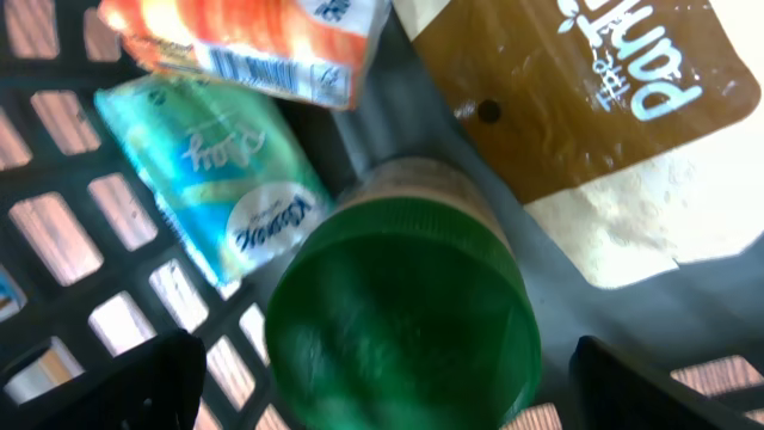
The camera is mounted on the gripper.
(1) Would a 12 centimetres slot accommodate the teal pack @ [205, 137] widthwise? (yes/no)
Solution: yes
(2) Distance of the orange pack @ [288, 47] relative to the teal pack @ [205, 137], in cm?
Solution: 4.4
